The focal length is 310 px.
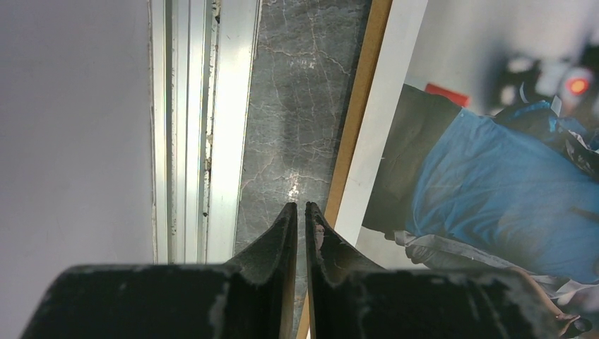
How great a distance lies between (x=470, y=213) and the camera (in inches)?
7.15

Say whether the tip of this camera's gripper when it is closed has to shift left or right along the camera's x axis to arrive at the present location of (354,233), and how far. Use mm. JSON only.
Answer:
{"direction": "right", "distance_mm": 34}

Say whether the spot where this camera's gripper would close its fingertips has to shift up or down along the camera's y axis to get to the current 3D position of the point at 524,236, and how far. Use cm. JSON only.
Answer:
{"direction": "down", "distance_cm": 2.1}

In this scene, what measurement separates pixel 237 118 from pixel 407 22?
0.108 meters

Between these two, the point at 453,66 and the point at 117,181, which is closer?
the point at 453,66

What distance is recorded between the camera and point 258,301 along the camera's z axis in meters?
0.045

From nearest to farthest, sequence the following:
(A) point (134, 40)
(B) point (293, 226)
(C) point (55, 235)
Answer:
(B) point (293, 226) < (C) point (55, 235) < (A) point (134, 40)

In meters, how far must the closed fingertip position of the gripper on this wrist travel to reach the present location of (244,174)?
0.055

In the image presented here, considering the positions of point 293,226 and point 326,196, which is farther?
point 326,196

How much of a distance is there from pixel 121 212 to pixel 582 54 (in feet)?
0.954

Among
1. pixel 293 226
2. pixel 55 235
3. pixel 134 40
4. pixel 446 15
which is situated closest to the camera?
pixel 293 226

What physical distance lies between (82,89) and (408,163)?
183 mm

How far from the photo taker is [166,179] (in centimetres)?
24.8

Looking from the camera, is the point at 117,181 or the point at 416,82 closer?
the point at 416,82

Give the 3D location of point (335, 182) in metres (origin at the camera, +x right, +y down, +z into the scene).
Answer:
(0.019, 0.007, 0.181)

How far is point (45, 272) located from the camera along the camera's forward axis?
16.4 cm

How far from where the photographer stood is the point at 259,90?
16.9cm

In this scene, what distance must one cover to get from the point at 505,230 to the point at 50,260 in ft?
0.859

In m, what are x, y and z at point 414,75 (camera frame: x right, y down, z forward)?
(0.057, -0.048, 0.156)

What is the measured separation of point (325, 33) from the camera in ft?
0.509

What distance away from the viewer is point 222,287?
32 millimetres

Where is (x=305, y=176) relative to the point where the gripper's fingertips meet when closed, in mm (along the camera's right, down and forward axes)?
(3, -15, 37)

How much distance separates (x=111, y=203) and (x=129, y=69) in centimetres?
9.1

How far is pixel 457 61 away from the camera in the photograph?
0.151 metres

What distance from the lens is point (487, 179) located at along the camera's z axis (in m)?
0.173

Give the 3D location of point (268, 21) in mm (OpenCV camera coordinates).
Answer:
(-18, -76, 155)

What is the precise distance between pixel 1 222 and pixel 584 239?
306mm
